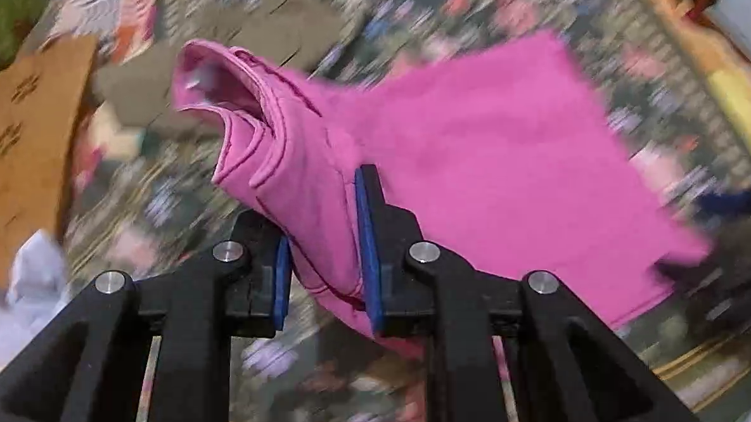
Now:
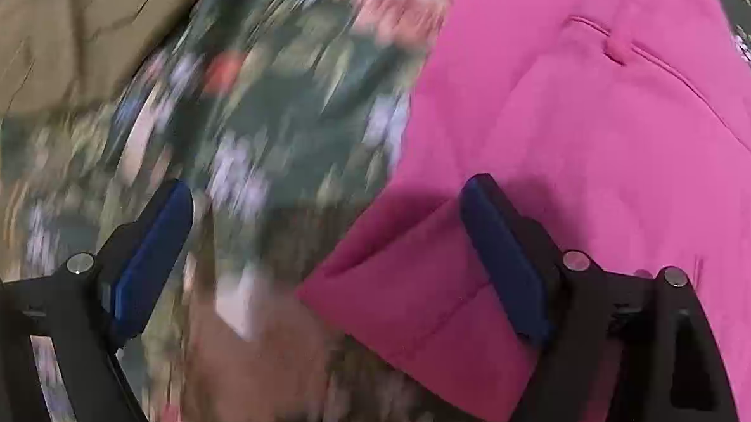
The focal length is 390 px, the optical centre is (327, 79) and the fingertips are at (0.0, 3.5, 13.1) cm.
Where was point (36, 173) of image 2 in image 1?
[168, 163]
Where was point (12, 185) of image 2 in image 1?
[152, 164]
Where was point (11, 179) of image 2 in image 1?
[150, 161]
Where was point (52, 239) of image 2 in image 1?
[172, 203]
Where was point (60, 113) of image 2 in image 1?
[188, 136]
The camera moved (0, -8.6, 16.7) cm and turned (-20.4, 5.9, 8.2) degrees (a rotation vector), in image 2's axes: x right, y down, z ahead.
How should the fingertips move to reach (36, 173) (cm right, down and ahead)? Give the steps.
In image 1: (168, 163)
Lens distortion: too large to triangulate
Estimated depth ≈ 21.1 cm
Right of the camera ≈ -20.4 cm
Down from the camera ≈ 6.6 cm
Offset = (right, down, depth) - fingertips = (-20.4, 6.6, 21.1) - (0.0, 3.5, 13.1) = (-20.4, 3.1, 8.0) cm
Would closing now pinch that exact spot? no
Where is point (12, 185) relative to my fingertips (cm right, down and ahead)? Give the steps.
In image 1: (152, 164)
Lens distortion: too large to triangulate
Estimated depth ≈ 19.4 cm
Right of the camera ≈ -21.5 cm
Down from the camera ≈ 7.3 cm
Offset = (right, down, depth) - fingertips = (-21.5, 7.3, 19.4) - (0.0, 3.5, 13.1) = (-21.5, 3.8, 6.3) cm
Would closing now pinch that exact spot? no
